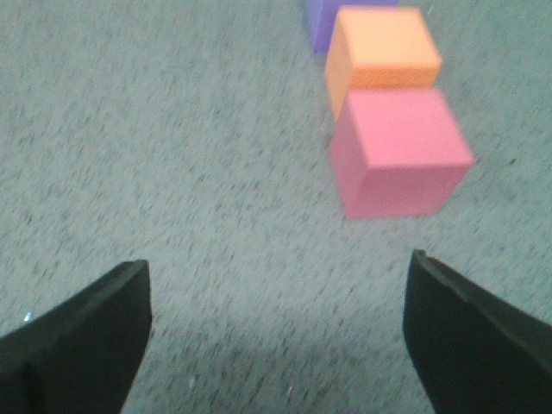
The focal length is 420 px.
In this image, the depth of the spot at pixel (169, 44) is roughly 35.1 cm.
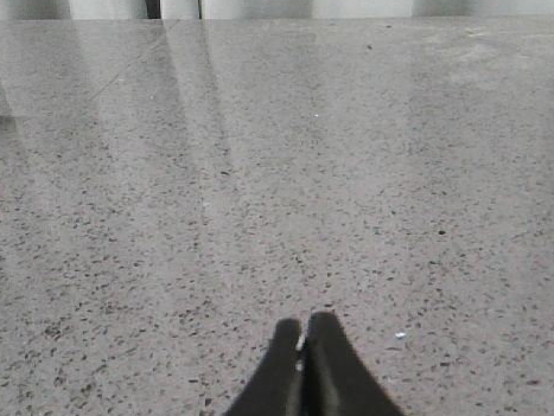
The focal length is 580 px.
In this image, the depth of the spot at pixel (261, 34) is roughly 58.6 cm.
